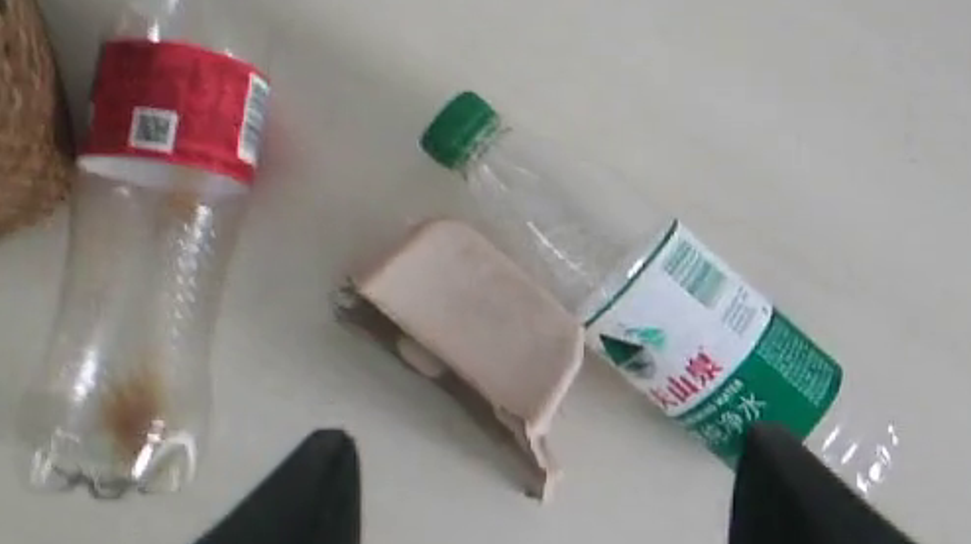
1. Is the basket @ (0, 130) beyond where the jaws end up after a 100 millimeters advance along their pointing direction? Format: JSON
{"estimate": true}
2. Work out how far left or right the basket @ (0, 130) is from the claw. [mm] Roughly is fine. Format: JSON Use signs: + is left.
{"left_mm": 172}
